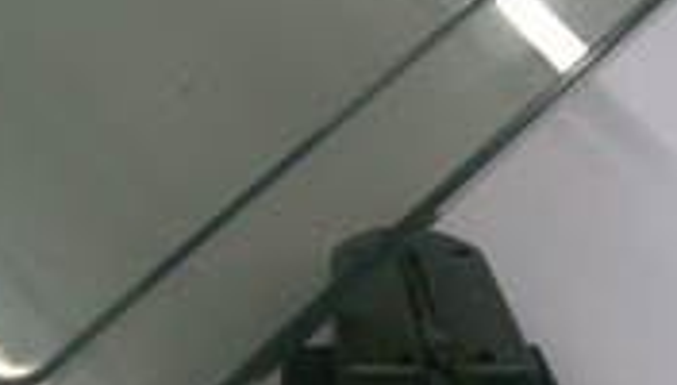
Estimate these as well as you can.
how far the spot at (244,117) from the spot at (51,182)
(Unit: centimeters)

2.9 cm

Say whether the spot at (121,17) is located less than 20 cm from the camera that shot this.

yes

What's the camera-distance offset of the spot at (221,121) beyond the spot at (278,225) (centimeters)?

2.6 cm

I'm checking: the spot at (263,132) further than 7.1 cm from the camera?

yes

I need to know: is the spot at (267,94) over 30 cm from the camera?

no

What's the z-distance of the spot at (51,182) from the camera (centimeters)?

11.4 cm

